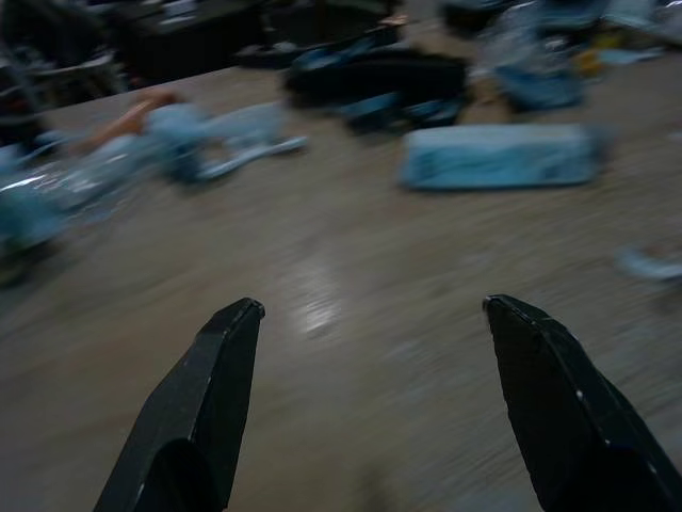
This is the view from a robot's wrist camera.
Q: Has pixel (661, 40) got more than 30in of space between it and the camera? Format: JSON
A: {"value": false}
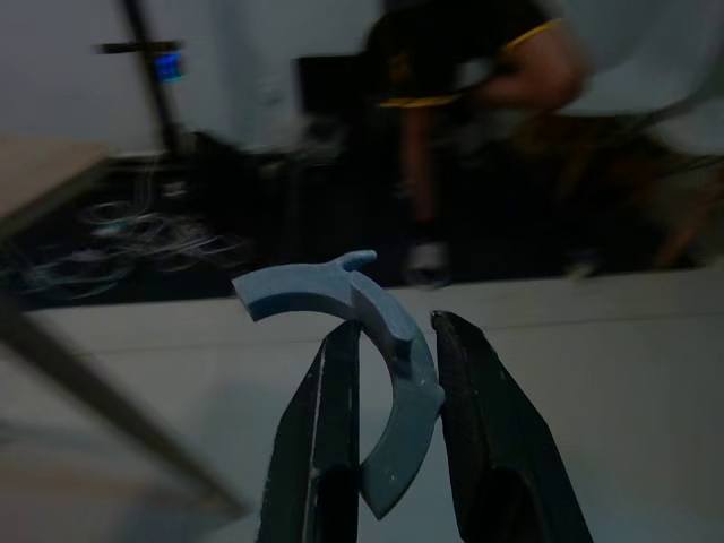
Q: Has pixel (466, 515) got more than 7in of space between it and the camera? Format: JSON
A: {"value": false}
